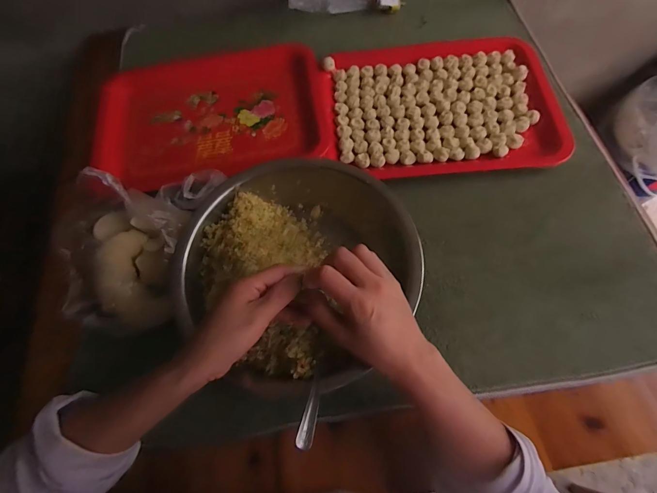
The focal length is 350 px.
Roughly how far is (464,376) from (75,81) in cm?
95.0

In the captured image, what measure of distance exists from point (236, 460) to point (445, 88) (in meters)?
0.612

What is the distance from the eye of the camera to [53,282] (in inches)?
17.61

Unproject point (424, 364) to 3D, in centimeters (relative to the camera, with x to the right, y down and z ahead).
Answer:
(8.8, 10.8, 31.7)

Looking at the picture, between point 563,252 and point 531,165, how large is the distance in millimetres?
132

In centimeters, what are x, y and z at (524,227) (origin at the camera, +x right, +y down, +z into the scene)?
(26.9, -2.6, 47.4)

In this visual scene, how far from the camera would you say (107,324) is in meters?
0.412

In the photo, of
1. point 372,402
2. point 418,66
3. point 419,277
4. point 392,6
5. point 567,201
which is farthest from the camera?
point 392,6

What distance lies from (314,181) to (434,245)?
18.6 centimetres

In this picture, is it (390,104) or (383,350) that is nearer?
(383,350)

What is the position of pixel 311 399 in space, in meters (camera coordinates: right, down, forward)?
(-0.016, 0.145, 0.328)

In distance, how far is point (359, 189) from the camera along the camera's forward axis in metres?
0.474

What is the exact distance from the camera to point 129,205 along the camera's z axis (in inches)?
15.87

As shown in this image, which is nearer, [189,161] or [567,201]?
[567,201]

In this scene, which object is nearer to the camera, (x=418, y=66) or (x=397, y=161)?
(x=397, y=161)

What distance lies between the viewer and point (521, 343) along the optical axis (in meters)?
0.414

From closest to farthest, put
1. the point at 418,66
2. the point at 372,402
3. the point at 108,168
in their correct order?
the point at 372,402 → the point at 108,168 → the point at 418,66

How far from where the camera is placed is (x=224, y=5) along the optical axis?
2.119 feet

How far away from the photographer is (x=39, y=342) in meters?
0.442

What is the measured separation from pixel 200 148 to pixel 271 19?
312 mm

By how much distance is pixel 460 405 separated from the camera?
32.1 centimetres

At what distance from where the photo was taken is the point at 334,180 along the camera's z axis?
471 millimetres

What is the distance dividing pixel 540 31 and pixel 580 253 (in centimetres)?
69.9
